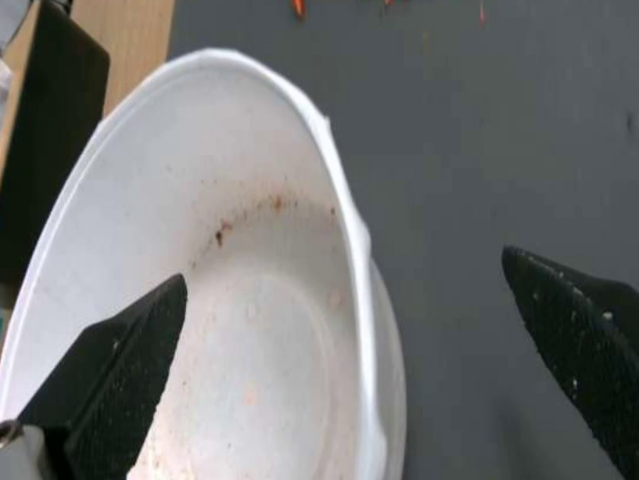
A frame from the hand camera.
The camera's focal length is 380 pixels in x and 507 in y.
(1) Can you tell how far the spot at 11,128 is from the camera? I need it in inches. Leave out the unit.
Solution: 13.2
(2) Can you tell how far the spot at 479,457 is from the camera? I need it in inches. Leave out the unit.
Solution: 7.1
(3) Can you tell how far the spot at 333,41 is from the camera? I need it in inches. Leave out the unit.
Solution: 10.8
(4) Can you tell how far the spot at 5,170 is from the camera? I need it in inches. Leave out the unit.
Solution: 13.2
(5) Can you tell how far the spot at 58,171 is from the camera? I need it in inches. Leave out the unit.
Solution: 14.4
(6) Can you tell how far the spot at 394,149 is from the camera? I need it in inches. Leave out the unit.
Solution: 9.2
